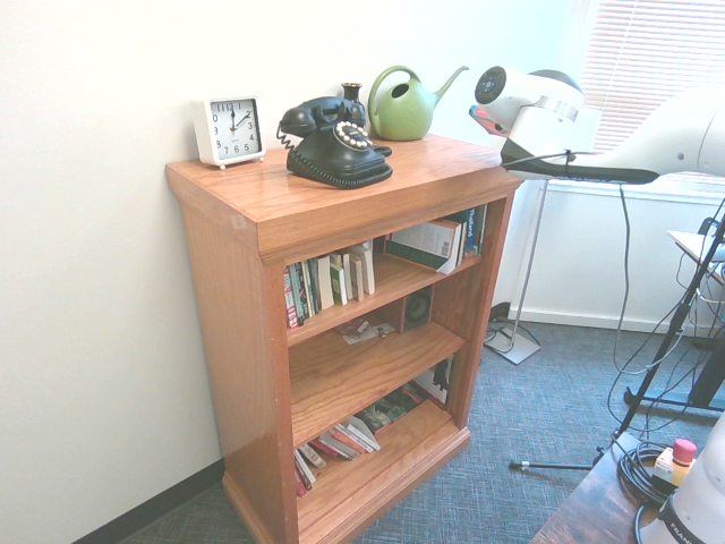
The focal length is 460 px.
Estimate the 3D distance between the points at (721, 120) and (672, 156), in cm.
6.8
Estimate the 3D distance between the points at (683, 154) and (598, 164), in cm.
11.0
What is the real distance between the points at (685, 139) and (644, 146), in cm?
5.1
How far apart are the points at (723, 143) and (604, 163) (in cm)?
14.8
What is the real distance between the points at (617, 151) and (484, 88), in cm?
25.2
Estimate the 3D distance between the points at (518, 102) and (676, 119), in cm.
24.7
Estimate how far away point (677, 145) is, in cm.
61.7
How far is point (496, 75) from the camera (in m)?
0.79
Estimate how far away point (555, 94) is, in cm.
75.3
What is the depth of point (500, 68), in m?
0.79
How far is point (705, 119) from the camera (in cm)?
58.8
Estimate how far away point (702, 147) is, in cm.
59.4
